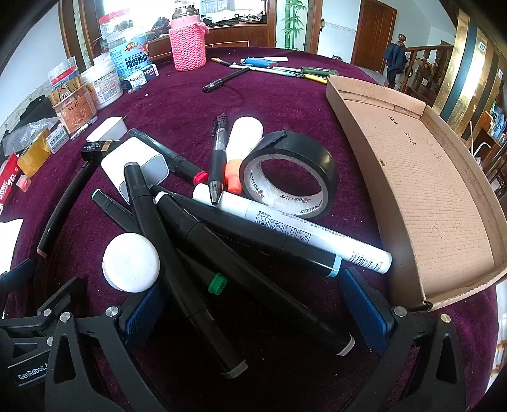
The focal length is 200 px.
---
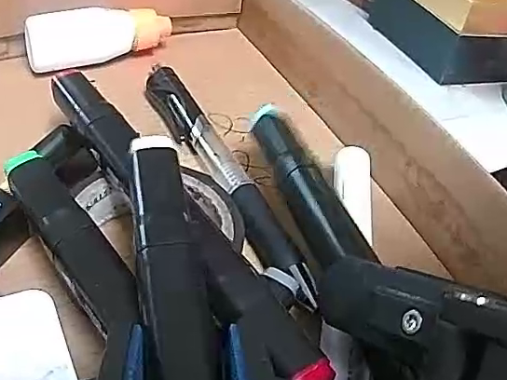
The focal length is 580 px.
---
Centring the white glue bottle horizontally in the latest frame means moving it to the right.
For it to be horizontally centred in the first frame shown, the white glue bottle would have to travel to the left.
